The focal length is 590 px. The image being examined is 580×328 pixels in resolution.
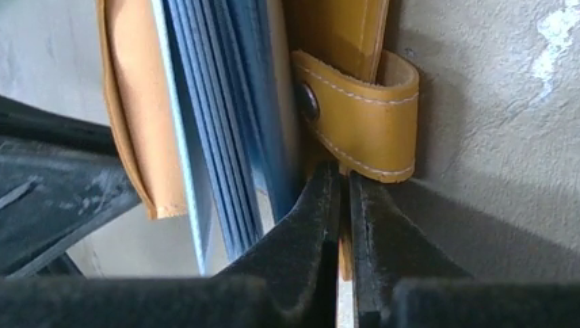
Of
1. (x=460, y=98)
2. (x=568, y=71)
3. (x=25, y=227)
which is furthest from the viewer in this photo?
(x=25, y=227)

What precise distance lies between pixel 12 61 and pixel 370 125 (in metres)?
0.41

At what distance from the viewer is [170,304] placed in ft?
0.12

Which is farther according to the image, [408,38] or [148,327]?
[408,38]

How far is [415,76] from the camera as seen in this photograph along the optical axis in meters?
0.12

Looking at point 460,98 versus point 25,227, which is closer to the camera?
point 460,98

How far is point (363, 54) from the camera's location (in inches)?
4.95

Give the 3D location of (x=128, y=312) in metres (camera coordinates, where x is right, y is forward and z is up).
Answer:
(-0.009, 0.035, -0.008)

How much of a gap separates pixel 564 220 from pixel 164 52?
86 millimetres

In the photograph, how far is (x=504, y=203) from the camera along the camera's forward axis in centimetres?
11.8

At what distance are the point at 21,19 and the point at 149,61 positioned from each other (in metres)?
0.29

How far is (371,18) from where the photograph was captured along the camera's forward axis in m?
0.12

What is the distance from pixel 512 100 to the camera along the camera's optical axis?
108 mm

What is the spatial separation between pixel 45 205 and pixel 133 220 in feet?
0.44

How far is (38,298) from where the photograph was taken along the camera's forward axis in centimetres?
3.6

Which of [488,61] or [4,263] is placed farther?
[4,263]

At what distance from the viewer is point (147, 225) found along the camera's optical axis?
0.31 meters

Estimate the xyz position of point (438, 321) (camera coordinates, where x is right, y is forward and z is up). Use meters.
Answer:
(0.008, 0.033, -0.009)

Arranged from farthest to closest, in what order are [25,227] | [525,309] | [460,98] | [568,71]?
[25,227]
[460,98]
[568,71]
[525,309]

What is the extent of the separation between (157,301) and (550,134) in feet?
0.29

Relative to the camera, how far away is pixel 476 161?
12.1cm

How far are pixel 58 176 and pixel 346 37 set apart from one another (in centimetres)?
10.8

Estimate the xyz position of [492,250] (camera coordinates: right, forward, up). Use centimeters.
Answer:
(4.4, 12.4, -1.8)
